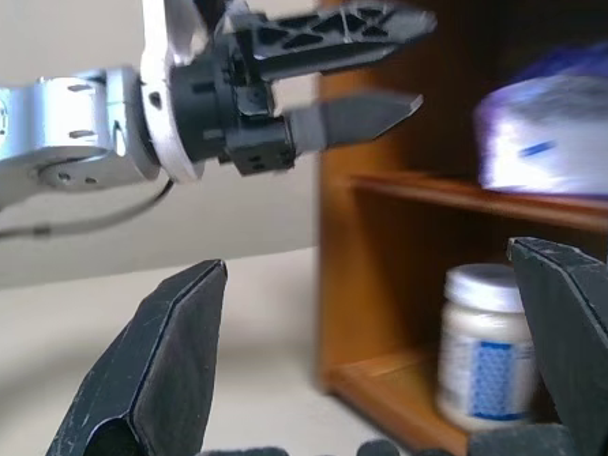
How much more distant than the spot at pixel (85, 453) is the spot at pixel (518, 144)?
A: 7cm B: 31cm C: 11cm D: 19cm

D

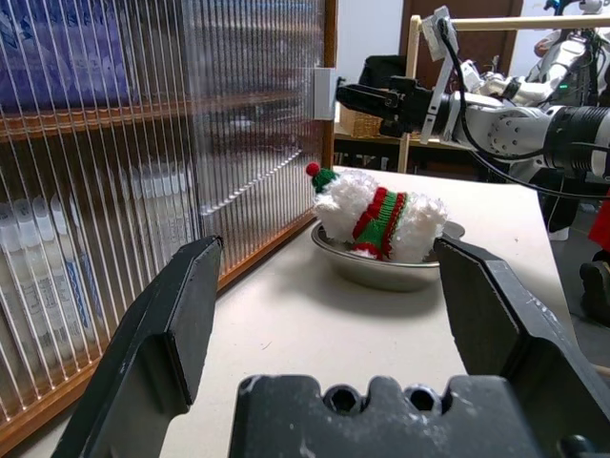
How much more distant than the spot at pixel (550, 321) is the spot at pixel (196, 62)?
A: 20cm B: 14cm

A

